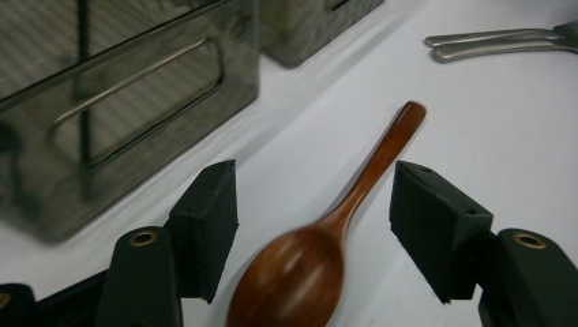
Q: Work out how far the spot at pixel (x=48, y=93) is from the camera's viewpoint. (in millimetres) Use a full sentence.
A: The camera is separated from the spot at pixel (x=48, y=93) by 100 mm.
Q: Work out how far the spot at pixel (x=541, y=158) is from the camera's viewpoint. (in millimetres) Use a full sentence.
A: The camera is separated from the spot at pixel (x=541, y=158) by 194 mm.
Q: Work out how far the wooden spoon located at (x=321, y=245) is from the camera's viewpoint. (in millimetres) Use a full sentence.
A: The camera is separated from the wooden spoon located at (x=321, y=245) by 141 mm.
